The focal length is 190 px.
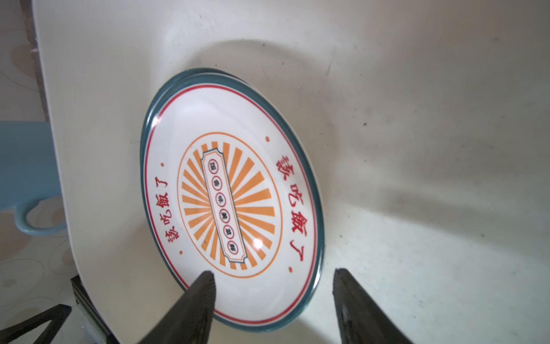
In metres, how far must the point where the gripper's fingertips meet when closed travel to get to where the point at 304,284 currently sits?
0.028

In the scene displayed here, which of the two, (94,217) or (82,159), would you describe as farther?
(94,217)

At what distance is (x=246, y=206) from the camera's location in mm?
138

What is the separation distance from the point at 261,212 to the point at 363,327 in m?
0.080

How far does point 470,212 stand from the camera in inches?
3.59

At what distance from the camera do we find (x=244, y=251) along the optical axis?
146mm

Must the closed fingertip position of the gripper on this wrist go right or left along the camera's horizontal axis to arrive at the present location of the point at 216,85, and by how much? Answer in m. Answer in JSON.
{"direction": "left", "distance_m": 0.036}

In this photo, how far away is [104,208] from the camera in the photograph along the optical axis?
0.182 metres

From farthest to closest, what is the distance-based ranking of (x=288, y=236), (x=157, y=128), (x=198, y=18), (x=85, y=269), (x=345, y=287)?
(x=85, y=269) > (x=157, y=128) > (x=198, y=18) > (x=288, y=236) > (x=345, y=287)

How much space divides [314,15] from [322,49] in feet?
0.053

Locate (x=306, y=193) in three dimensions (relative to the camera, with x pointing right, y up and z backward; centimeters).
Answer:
(1.6, -1.1, -10.2)

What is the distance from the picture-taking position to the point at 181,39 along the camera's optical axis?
0.506 feet

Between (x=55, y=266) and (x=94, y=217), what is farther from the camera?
(x=55, y=266)

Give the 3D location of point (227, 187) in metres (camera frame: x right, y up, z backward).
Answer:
(-0.036, -0.012, -0.144)

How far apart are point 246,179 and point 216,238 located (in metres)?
0.062

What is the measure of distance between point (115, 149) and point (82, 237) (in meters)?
0.082

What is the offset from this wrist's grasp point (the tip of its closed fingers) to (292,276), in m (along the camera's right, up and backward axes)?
(0.012, -0.011, -0.026)

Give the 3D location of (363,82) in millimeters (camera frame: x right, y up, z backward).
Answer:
(46, 43, -100)

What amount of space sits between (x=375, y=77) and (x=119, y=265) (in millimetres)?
269

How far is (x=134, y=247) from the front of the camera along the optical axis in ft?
0.693

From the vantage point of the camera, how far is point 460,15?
0.257 feet

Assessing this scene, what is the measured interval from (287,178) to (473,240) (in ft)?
0.308

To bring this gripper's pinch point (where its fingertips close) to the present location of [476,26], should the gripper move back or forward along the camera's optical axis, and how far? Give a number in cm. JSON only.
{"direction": "back", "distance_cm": 1.8}

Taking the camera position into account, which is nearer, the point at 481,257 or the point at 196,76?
the point at 481,257

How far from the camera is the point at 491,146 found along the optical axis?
8.3cm

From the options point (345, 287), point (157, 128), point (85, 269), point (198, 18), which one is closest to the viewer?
point (345, 287)

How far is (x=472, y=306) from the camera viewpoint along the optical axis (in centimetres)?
9.8
